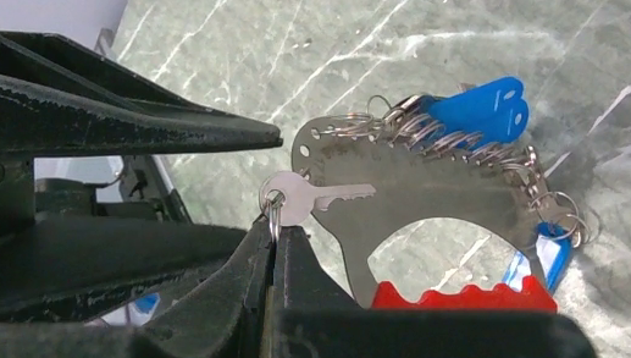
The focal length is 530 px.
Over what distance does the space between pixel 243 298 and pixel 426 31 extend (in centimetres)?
25.8

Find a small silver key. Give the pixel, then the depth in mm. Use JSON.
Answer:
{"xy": [326, 196], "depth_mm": 171}

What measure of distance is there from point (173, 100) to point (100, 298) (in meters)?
0.060

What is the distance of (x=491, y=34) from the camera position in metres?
0.281

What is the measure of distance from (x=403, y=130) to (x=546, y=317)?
16.0cm

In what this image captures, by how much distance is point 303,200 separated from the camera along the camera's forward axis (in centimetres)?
16.4

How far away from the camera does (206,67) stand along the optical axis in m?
0.487

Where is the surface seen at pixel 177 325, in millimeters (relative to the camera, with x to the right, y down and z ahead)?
(-20, 21, 77)

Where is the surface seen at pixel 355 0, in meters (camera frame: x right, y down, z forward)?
(0.027, -0.119, 0.353)

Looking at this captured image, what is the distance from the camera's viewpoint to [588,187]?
24.5 cm

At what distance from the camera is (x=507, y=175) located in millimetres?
213

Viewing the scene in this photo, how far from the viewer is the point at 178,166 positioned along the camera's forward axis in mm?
523

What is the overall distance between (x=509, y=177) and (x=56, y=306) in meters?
0.168

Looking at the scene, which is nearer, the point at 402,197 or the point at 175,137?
the point at 175,137

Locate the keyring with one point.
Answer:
[435,200]

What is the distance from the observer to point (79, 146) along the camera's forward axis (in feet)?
0.393

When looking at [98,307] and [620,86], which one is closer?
[98,307]

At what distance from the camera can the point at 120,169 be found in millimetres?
591

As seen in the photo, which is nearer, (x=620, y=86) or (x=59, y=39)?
(x=59, y=39)
